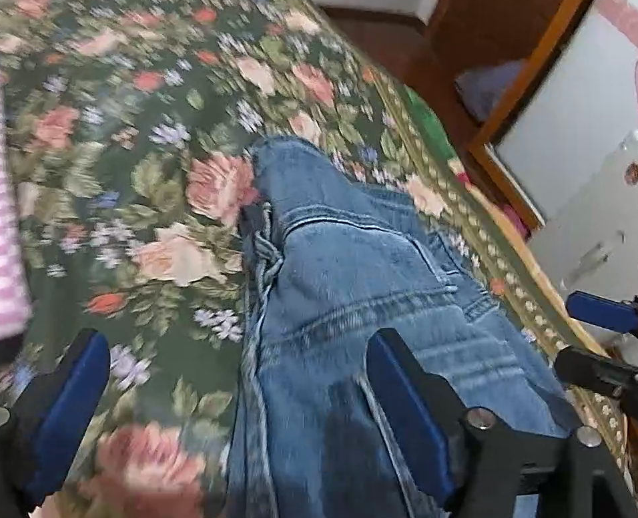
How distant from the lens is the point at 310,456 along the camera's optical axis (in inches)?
5.59

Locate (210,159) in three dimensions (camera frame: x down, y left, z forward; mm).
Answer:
(-77, 83, 303)

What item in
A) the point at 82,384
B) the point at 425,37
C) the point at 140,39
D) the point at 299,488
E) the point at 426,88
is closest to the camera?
the point at 82,384

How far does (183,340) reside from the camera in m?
0.207

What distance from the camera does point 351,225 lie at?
0.666 feet

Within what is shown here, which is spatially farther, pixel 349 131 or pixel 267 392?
pixel 349 131

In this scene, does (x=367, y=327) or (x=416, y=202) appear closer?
(x=367, y=327)

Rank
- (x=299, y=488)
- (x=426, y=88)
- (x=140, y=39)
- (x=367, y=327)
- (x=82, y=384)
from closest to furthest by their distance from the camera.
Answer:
(x=82, y=384) < (x=299, y=488) < (x=367, y=327) < (x=140, y=39) < (x=426, y=88)

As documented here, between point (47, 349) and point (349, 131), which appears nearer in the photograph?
point (47, 349)

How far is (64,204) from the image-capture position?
25.2 centimetres

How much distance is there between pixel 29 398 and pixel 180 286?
0.573 feet

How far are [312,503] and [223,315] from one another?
0.131 m

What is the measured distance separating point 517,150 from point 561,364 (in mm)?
1356

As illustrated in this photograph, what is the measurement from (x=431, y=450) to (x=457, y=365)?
9.2cm

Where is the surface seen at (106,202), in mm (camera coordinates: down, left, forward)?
(-39, 148, 257)

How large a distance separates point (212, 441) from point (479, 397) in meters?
0.122

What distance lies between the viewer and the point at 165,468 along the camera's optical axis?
6.40 inches

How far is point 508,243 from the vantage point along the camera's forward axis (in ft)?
1.439

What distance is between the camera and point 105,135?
274 millimetres

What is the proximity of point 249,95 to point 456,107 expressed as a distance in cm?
163.2

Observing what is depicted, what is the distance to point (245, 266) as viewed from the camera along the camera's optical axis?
0.279 metres

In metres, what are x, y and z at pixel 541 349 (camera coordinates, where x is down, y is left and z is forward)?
(0.092, -0.228, 0.364)

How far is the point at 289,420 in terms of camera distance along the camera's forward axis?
0.153m
